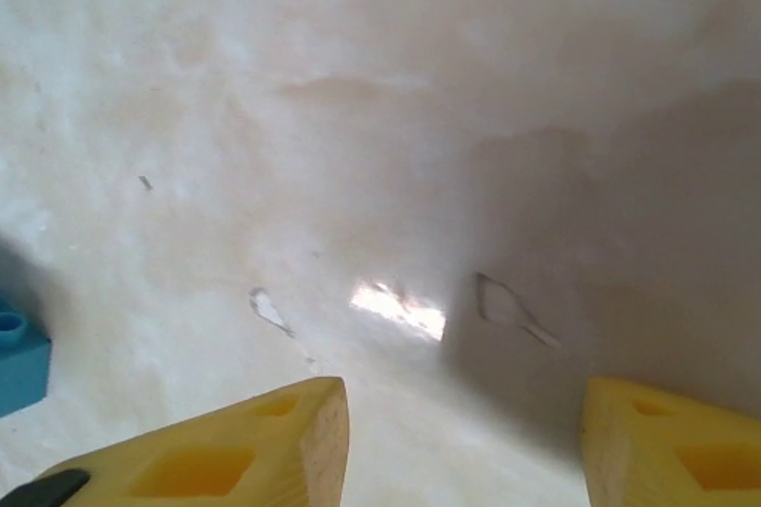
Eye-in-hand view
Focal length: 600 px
The blue lego at (13, 353) sits 13 cm from the gripper's fingertips.
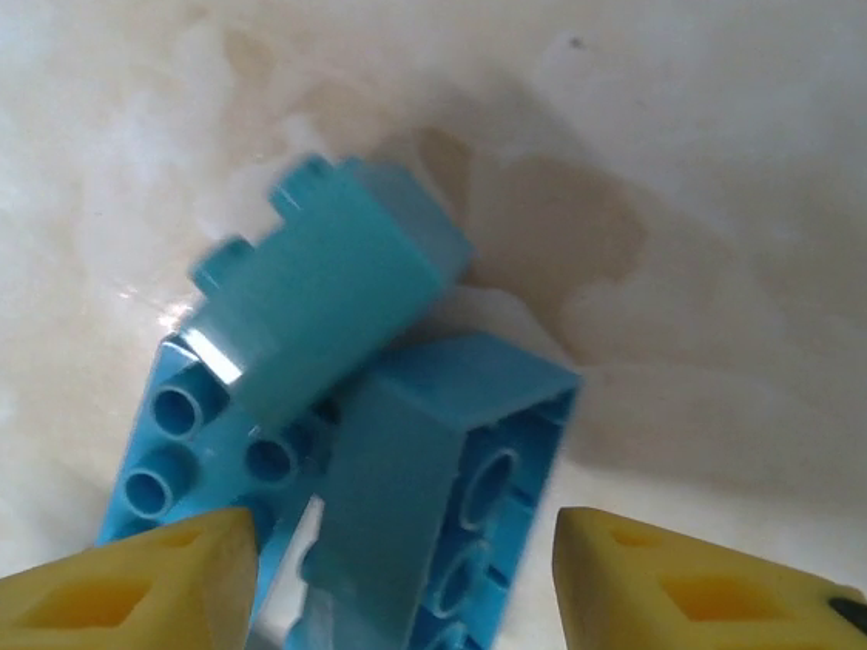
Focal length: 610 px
The long blue studded brick at (452, 425) sits 3 cm from the gripper's fingertips.
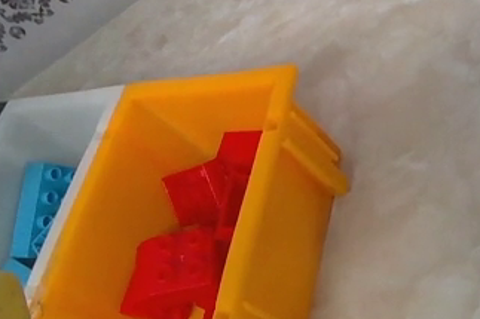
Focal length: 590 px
The blue lego at (45, 178) sits 35 cm from the gripper's fingertips.
